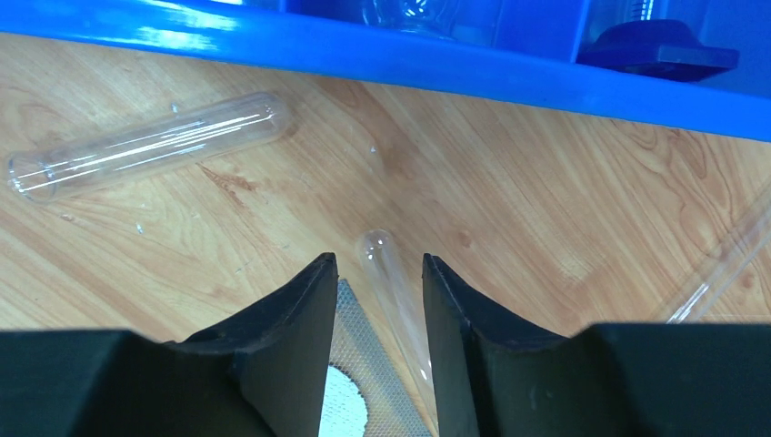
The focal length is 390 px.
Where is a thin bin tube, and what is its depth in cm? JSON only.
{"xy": [73, 168], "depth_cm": 15.6}
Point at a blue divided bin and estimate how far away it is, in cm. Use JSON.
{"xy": [506, 58], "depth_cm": 8.5}
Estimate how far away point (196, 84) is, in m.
0.15
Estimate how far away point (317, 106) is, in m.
0.16
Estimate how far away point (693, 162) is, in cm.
20.0
